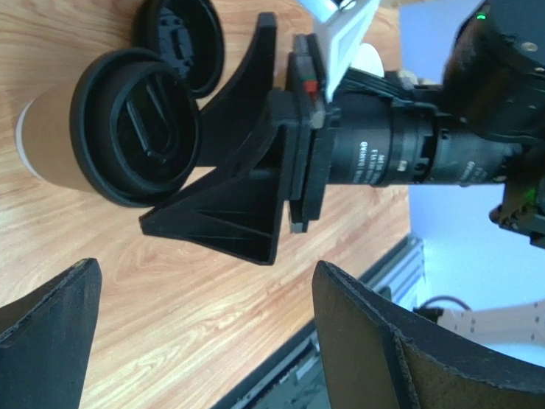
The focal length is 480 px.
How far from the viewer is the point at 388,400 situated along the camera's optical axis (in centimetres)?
8.9

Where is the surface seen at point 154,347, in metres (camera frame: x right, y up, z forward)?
(-0.102, -0.123, 0.400)

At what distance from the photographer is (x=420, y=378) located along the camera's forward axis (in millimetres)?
77

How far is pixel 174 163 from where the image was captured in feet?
0.889

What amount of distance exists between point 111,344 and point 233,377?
6.89 inches

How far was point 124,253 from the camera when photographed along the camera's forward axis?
37.0 centimetres

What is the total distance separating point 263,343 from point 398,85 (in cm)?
35.9

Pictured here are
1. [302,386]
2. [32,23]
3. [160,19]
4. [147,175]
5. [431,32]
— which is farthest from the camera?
[431,32]

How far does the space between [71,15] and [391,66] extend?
0.627m

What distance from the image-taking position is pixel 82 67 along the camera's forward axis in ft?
1.090

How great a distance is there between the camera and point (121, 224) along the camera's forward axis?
14.42 inches

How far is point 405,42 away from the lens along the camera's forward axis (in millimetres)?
883

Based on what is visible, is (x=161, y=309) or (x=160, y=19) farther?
(x=161, y=309)

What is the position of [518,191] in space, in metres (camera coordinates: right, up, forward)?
(0.131, 0.007, 0.277)

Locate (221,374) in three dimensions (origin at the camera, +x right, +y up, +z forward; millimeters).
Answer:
(-53, -173, 479)

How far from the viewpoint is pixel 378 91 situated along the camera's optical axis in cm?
26.4

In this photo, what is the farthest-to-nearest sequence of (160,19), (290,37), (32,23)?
(290,37) > (160,19) > (32,23)

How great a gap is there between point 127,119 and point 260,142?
0.248 ft

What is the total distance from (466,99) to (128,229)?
25.5 centimetres

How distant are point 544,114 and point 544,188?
46mm

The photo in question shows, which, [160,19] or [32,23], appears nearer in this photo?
[32,23]

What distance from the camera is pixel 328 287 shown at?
132mm

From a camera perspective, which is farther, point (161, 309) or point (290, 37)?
point (290, 37)
